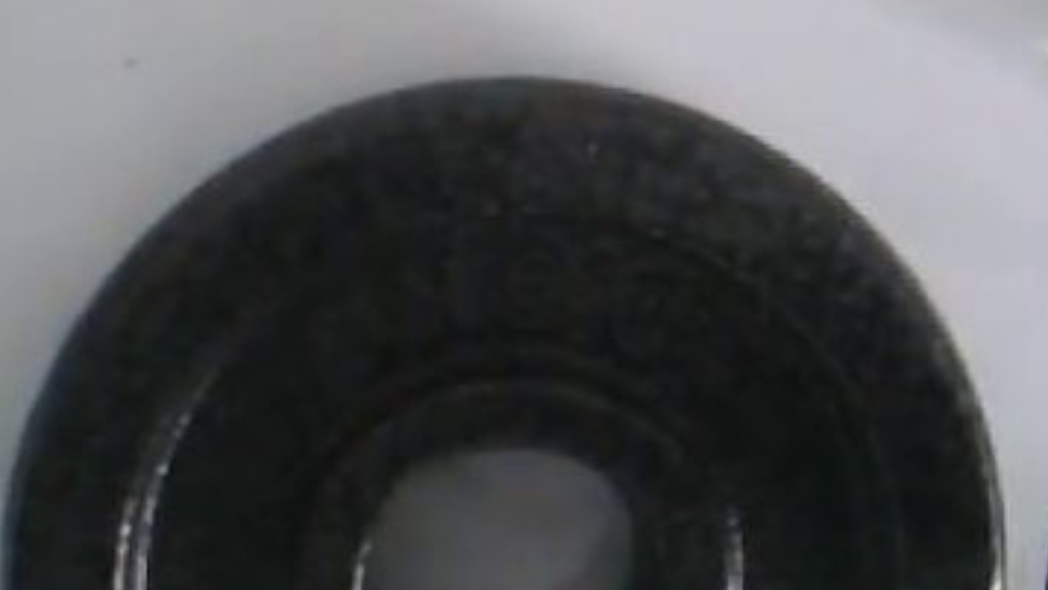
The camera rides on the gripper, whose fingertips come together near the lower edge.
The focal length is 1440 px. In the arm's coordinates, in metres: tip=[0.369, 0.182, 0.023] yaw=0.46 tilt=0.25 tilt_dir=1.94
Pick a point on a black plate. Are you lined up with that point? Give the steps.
Black plate: pixel (506, 526)
Going straight down, the gripper lands at: (458, 468)
Offset right in the image ≈ 0.005 m
Offset up in the image ≈ -0.006 m
Image right, in the arm's axes = (cos(yaw), sin(yaw)) = (cos(0.46), sin(0.46)) = (0.896, 0.444)
Image up, in the arm's axes = (-sin(yaw), cos(yaw)) = (-0.444, 0.896)
Move = offset right × image right + offset up × image up = 0.005 × (0.896, 0.444) + (-0.006) × (-0.444, 0.896) = (0.007, -0.003) m
New position = tip + move = (0.369, 0.182) + (0.007, -0.003) = (0.376, 0.179) m
Length of the move = √(0.007² + (-0.003)²) = 0.008 m
Lined up (within 0.02 m)? 0.008 < 0.02, so yes
